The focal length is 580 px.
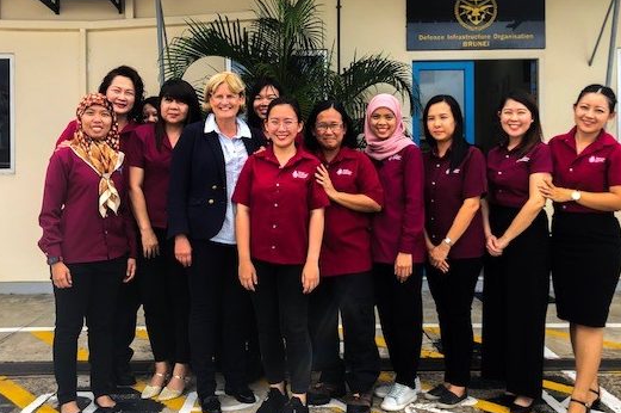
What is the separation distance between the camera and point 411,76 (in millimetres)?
6429

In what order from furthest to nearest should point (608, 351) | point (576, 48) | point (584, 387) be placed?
point (576, 48), point (608, 351), point (584, 387)

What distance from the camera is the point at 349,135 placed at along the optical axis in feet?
11.7

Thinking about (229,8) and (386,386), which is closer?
(386,386)

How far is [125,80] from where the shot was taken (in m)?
3.79

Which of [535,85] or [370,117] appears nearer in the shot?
[370,117]

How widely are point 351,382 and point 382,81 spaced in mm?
2841

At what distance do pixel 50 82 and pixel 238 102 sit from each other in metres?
4.15

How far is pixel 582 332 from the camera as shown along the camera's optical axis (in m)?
3.28

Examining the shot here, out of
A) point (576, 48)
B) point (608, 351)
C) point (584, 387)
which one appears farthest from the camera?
point (576, 48)

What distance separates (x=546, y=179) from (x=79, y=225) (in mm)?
2622

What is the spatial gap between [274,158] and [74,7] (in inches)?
184

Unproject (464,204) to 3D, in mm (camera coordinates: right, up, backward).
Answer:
(887, 10, -3336)

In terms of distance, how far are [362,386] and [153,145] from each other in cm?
195

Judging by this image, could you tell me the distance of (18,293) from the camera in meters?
6.79

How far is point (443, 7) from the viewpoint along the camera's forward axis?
6469mm

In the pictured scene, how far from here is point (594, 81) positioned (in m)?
6.44

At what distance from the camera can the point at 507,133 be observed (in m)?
3.41

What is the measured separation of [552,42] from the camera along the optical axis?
6439mm

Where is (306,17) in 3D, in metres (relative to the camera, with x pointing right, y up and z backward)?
(-0.03, 1.74, -5.33)

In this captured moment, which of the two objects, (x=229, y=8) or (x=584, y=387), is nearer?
(x=584, y=387)

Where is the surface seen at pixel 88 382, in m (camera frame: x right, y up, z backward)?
(-1.54, -1.22, -4.09)

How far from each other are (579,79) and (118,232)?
5.35 metres
